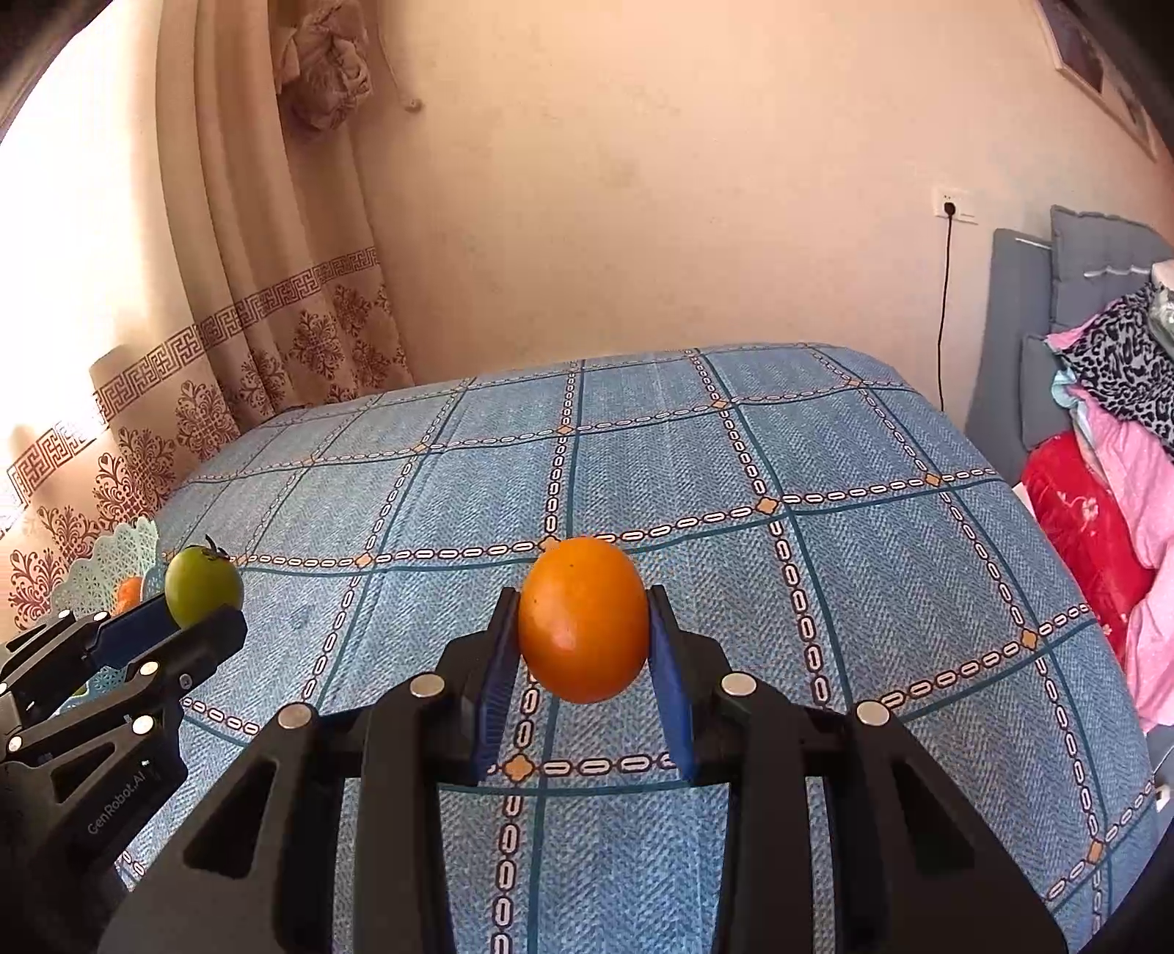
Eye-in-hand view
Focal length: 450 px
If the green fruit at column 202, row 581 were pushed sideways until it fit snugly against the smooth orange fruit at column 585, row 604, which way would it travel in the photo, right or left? Right
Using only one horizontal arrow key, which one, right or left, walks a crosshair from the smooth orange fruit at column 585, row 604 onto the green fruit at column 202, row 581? Left
